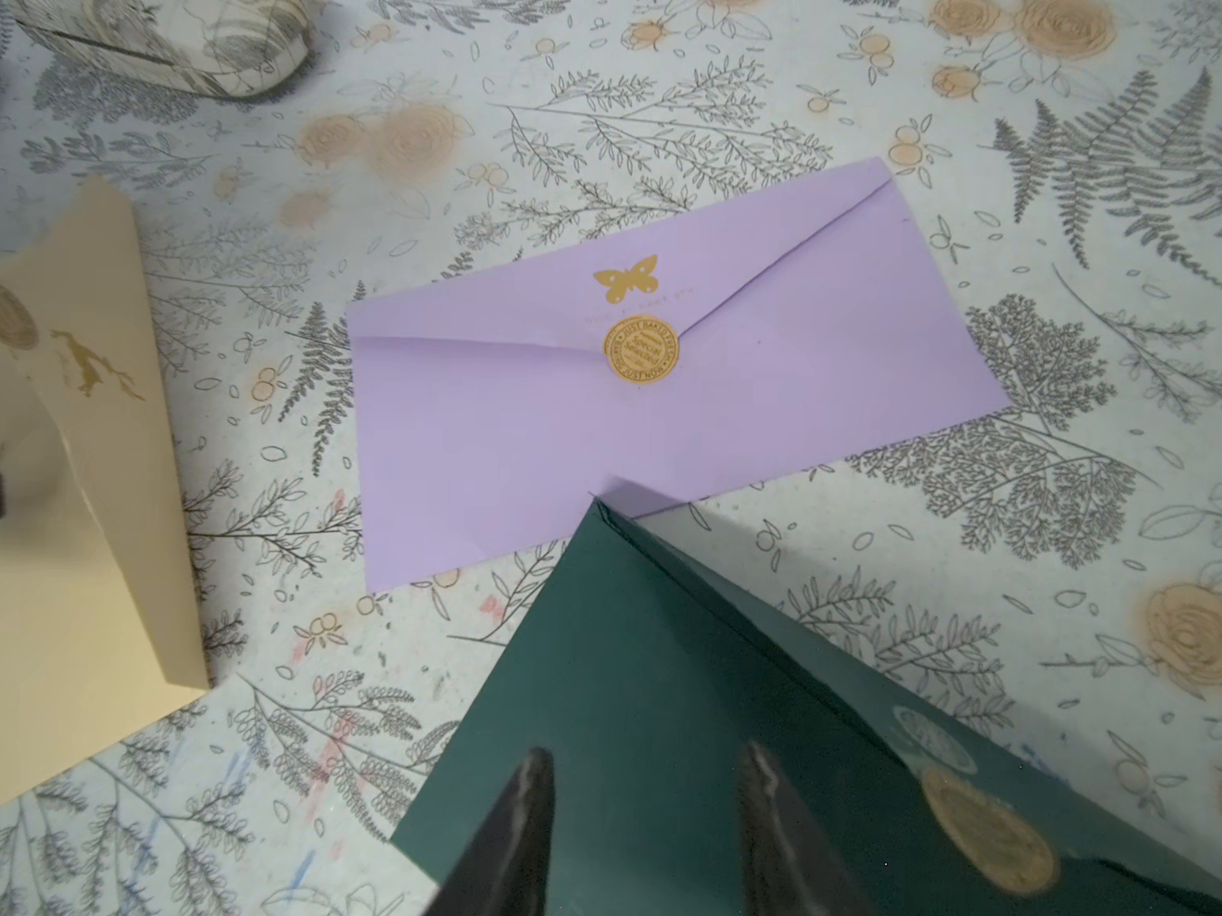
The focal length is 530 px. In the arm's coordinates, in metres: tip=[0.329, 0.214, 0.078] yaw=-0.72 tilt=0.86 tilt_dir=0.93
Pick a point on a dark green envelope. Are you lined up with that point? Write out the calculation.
Dark green envelope: at (674, 697)
Spot straight below the gripper: (665, 753)
Error right in the picture ≈ 0.003 m
Error up in the picture ≈ 0.013 m
Picture right, in the arm's axes = (cos(yaw), sin(yaw)) = (cos(-0.72), sin(-0.72)) = (0.752, -0.659)
Picture up, in the arm's axes = (-sin(yaw), cos(yaw)) = (0.659, 0.752)
Move = error right * picture right + error up * picture up = 0.003 * (0.752, -0.659) + 0.013 * (0.659, 0.752) = (0.011, 0.008) m
Goal = tip + move = (0.329, 0.214) + (0.011, 0.008) = (0.340, 0.222) m
Length of the move = sqrt(0.011^2 + 0.008^2) = 0.014 m
Lined up (within 0.02 m)? 0.014 < 0.02, so yes
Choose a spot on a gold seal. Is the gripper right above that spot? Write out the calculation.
Gold seal: at (987, 839)
Spot straight below the gripper: (665, 753)
Error right in the picture ≈ 0.062 m
Error up in the picture ≈ -0.010 m
Picture right, in the arm's axes = (cos(yaw), sin(yaw)) = (cos(-0.72), sin(-0.72)) = (0.752, -0.659)
Picture up, in the arm's axes = (-sin(yaw), cos(yaw)) = (0.659, 0.752)
Move = error right * picture right + error up * picture up = 0.062 * (0.752, -0.659) + (-0.010) * (0.659, 0.752) = (0.040, -0.048) m
Goal = tip + move = (0.329, 0.214) + (0.040, -0.048) = (0.369, 0.166) m
Length of the move = sqrt(0.040^2 + (-0.048)^2) = 0.062 m
Lined up (within 0.02 m)? 0.062 >= 0.02, so no
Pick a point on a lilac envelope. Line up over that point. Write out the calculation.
Lilac envelope: at (632, 426)
Spot straight below the gripper: (665, 753)
Error right in the picture ≈ -0.011 m
Error up in the picture ≈ 0.096 m
Picture right, in the arm's axes = (cos(yaw), sin(yaw)) = (cos(-0.72), sin(-0.72)) = (0.752, -0.659)
Picture up, in the arm's axes = (-sin(yaw), cos(yaw)) = (0.659, 0.752)
Move = error right * picture right + error up * picture up = -0.011 * (0.752, -0.659) + 0.096 * (0.659, 0.752) = (0.055, 0.079) m
Goal = tip + move = (0.329, 0.214) + (0.055, 0.079) = (0.384, 0.293) m
Length of the move = sqrt(0.055^2 + 0.079^2) = 0.096 m
Lined up already (within 0.02 m)? 0.096 >= 0.02, so no
